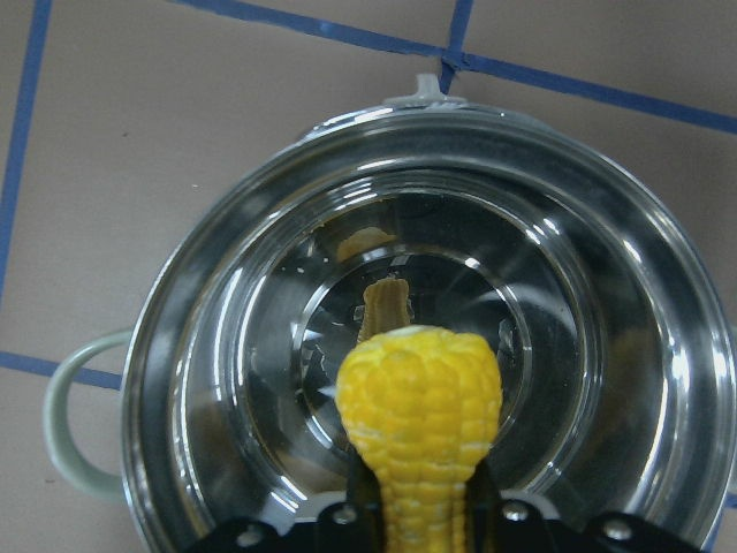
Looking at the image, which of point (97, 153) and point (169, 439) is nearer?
point (169, 439)

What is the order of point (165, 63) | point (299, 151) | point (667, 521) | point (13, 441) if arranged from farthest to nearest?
point (13, 441)
point (165, 63)
point (667, 521)
point (299, 151)

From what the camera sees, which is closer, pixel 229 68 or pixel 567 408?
pixel 567 408

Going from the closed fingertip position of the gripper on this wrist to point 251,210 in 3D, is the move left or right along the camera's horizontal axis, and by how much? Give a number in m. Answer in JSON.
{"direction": "left", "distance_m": 0.058}

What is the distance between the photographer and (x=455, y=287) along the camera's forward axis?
311mm

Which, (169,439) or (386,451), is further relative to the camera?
(169,439)

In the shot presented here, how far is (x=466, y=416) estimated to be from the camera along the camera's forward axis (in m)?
0.125

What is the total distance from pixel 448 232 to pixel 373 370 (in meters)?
0.171

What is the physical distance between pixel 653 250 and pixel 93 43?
325mm

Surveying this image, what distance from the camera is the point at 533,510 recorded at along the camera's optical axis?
0.112 m

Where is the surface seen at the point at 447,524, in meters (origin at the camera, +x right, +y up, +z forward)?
(0.017, -0.056, 0.122)

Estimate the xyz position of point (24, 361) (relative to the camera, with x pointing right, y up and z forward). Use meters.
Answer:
(-0.219, -0.052, 0.337)

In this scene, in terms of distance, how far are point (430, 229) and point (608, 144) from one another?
0.134 meters

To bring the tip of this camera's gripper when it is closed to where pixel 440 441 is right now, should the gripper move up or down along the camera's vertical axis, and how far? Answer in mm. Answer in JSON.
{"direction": "up", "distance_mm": 20}

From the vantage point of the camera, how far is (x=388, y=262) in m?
0.305

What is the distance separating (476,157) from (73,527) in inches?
13.64

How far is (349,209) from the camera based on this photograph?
25.4 centimetres

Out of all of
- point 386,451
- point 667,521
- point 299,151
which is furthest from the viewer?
point 667,521

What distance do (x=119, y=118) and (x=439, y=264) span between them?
0.212m

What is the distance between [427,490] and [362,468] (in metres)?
0.019

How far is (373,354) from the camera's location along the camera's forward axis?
137mm

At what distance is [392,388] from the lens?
0.420 feet

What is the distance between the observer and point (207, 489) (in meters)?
0.229

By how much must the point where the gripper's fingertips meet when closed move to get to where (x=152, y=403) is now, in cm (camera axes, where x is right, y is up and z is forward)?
(-9.9, 0.8, 5.0)

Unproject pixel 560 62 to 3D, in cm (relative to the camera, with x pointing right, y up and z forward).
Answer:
(11.5, 13.2, 32.6)

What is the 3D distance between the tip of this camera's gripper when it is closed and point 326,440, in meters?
0.155

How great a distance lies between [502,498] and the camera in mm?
116
